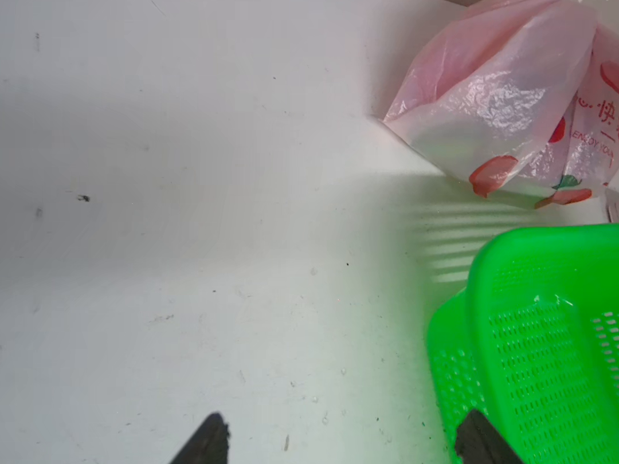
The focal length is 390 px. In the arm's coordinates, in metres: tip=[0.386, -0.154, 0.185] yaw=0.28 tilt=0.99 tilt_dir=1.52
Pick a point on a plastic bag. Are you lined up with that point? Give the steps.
Plastic bag: pixel (514, 106)
Spot straight below the gripper: (213, 419)
Offset right in the image ≈ 0.197 m
Offset up in the image ≈ 0.214 m
Image right, in the arm's axes = (cos(yaw), sin(yaw)) = (cos(0.28), sin(0.28)) = (0.961, 0.276)
Image up, in the arm's axes = (-sin(yaw), cos(yaw)) = (-0.276, 0.961)
Move = offset right × image right + offset up × image up = 0.197 × (0.961, 0.276) + 0.214 × (-0.276, 0.961) = (0.130, 0.260) m
Target = tip + move = (0.386, -0.154) + (0.130, 0.260) = (0.516, 0.106) m
Distance to move = √(0.130² + 0.260²) = 0.291 m
Lined up (within 0.02 m)? 0.291 ≥ 0.02, so no
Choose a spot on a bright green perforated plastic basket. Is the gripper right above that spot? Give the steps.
Bright green perforated plastic basket: pixel (576, 344)
Spot straight below the gripper: (213, 419)
Offset right in the image ≈ 0.348 m
Offset up in the image ≈ 0.057 m
Image right, in the arm's axes = (cos(yaw), sin(yaw)) = (cos(0.28), sin(0.28)) = (0.961, 0.276)
Image up, in the arm's axes = (-sin(yaw), cos(yaw)) = (-0.276, 0.961)
Move = offset right × image right + offset up × image up = 0.348 × (0.961, 0.276) + 0.057 × (-0.276, 0.961) = (0.319, 0.151) m
Target = tip + move = (0.386, -0.154) + (0.319, 0.151) = (0.705, -0.003) m
Distance to move = √(0.319² + 0.151²) = 0.353 m
Lined up (within 0.02 m)? 0.353 ≥ 0.02, so no
